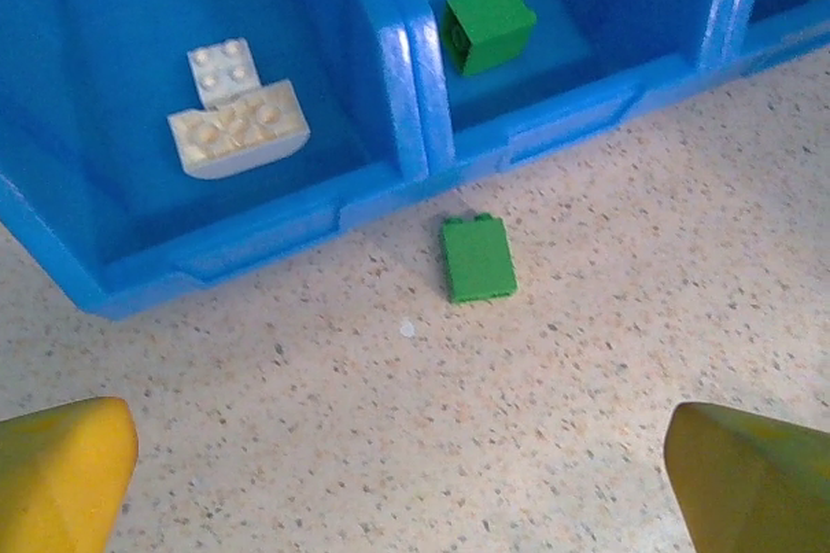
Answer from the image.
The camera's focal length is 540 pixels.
[request] How far would my fingertips travel in a straight line to get to the green lego at (487,25)? In cm, please. A rough figure will do.
[reply] 24 cm
[request] How far would my fingertips travel in a straight line to get to the blue bin at (84,2)? In cm, please. A rough figure will do.
[reply] 33 cm
